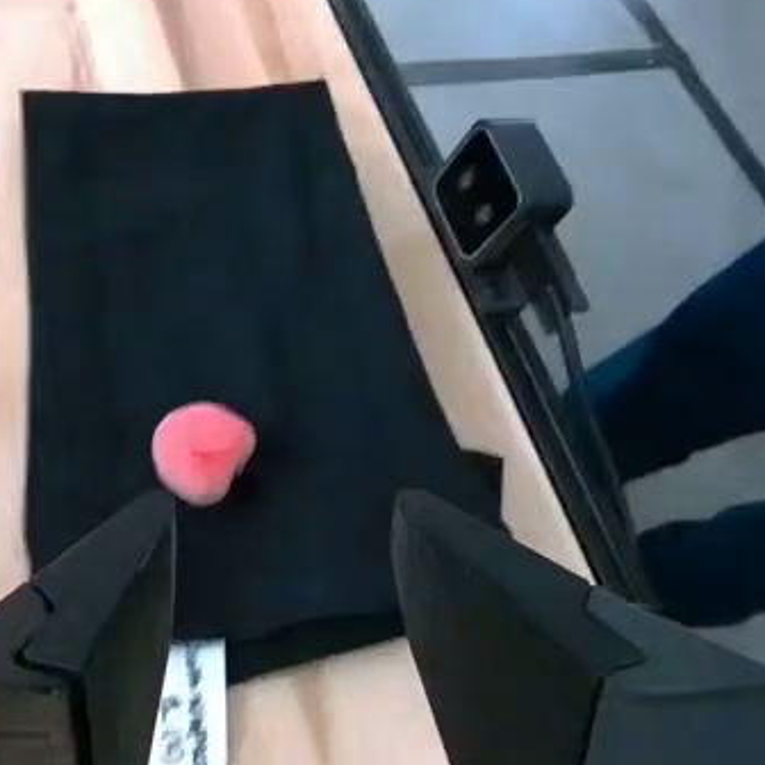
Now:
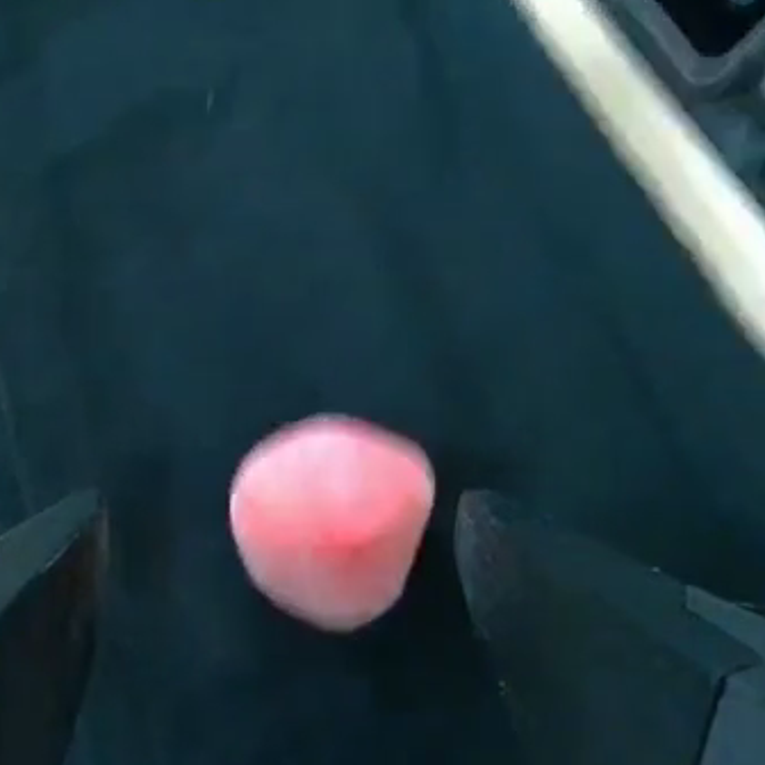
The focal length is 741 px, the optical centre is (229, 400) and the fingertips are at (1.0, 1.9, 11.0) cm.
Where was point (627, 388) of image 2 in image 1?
[368, 416]
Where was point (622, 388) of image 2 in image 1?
[365, 415]
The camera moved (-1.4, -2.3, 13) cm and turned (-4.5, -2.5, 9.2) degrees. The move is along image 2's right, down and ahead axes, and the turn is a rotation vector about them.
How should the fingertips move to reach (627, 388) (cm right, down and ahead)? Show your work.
In image 1: (368, 416)
Lens distortion: small
Corrected for the turn = (368, 416) rotated by (4.5, 2.5, -9.2) degrees = (398, 333)
Shift in x = 398 − 627 = -229 px
Pixels from centre = 398 − 229 = 169 px
Depth = (focal length × move right − pixels from centre × move ahead) / shift = (741 × (-1.4) − 169 × 13) / (-229) = (-1037.4 − 2197) / (-229) = -3234.4 / (-229) = 14.1 cm
Right of the camera = (x − centre x) × depth / focal length = (627 − 229) × 14.1 / 741 = 7.6 cm
Down from the camera = (y − centre y) × depth / focal length = (388 − 400) × 14.1 / 741 = -0.2 cm
From the fingertips = (right, down, depth) − fingertips = (7.6, -0.2, 14.1) − (1.0, 1.9, 11.0) = (6.6, -2.1, 3.1) cm
Is that point where the fingertips would close? no
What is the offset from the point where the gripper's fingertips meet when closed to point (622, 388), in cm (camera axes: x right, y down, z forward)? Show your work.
In image 1: (365, 415)
Lens distortion: small
Corrected for the turn = (365, 415) rotated by (4.5, 2.5, -9.2) degrees = (395, 332)
Shift in x = 395 − 622 = -227 px
Pixels from centre = 395 − 229 = 166 px
Depth = (focal length × move right − pixels from centre × move ahead) / shift = (741 × (-1.4) − 166 × 13) / (-227) = (-1037.4 − 2158) / (-227) = -3195.4 / (-227) = 14.1 cm
Right of the camera = (x − centre x) × depth / focal length = (622 − 229) × 14.1 / 741 = 7.5 cm
Down from the camera = (y − centre y) × depth / focal length = (388 − 400) × 14.1 / 741 = -0.2 cm
From the fingertips = (right, down, depth) − fingertips = (7.5, -0.2, 14.1) − (1.0, 1.9, 11.0) = (6.5, -2.1, 3.1) cm
Is that point where the fingertips would close? no
